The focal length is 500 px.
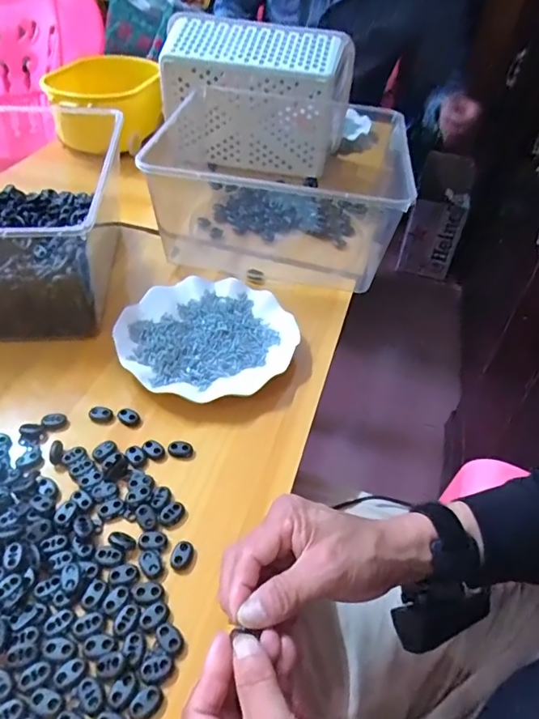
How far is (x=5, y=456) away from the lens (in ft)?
1.395

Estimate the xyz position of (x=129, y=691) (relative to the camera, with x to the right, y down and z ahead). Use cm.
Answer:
(-8.8, 20.9, 31.4)

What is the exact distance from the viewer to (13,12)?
1.036 m

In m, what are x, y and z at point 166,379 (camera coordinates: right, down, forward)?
(-0.099, 0.019, 0.480)

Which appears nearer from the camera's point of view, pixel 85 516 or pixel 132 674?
pixel 132 674

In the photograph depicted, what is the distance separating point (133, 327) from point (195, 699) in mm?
352

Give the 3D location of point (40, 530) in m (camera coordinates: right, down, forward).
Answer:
(-0.174, 0.130, 0.377)

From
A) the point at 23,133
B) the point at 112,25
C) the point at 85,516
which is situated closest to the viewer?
the point at 85,516

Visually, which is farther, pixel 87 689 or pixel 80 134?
pixel 80 134

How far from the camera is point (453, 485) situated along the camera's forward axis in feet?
1.603

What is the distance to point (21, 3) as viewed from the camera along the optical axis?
103.1 cm

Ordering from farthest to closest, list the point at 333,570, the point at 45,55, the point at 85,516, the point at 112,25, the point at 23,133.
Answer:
the point at 112,25 > the point at 23,133 > the point at 45,55 > the point at 85,516 > the point at 333,570

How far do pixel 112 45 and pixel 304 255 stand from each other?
130.1 cm

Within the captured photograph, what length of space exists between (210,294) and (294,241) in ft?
0.602

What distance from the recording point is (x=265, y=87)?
29.57 inches

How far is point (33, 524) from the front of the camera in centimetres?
38.0

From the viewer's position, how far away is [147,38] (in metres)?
1.480

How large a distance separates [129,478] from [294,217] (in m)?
0.461

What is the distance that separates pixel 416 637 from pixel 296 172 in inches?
28.82

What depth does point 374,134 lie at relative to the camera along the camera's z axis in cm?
102.7

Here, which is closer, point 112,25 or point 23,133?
point 23,133

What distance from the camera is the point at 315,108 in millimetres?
760

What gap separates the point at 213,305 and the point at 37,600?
337 mm
